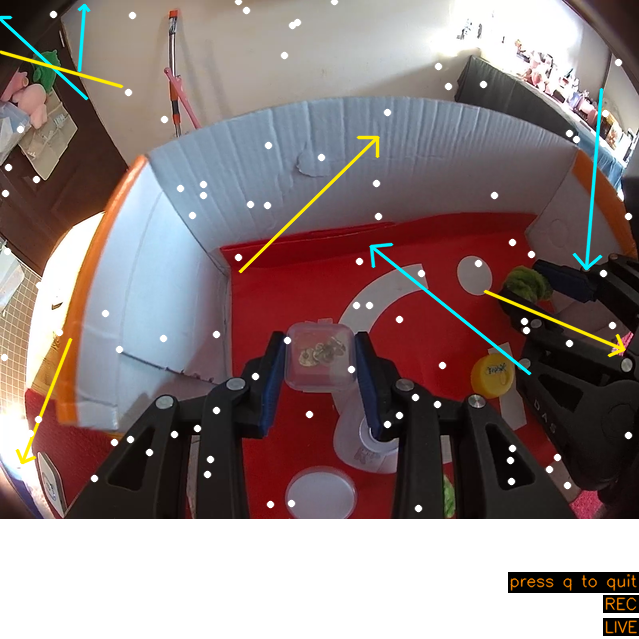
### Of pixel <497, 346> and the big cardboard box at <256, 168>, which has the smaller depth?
the big cardboard box at <256, 168>

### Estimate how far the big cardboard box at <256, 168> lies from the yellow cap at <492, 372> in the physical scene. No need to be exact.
7 inches

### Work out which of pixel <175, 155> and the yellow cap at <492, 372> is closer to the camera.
pixel <175, 155>

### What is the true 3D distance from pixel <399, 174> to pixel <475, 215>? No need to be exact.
3 inches

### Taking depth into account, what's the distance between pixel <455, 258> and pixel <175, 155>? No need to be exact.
7 inches

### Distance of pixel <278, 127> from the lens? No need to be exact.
4 inches

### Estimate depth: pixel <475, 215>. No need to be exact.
6 inches

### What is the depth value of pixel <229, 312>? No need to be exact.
6 inches

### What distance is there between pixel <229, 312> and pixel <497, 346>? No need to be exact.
7 inches

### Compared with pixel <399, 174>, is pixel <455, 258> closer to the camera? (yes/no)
no

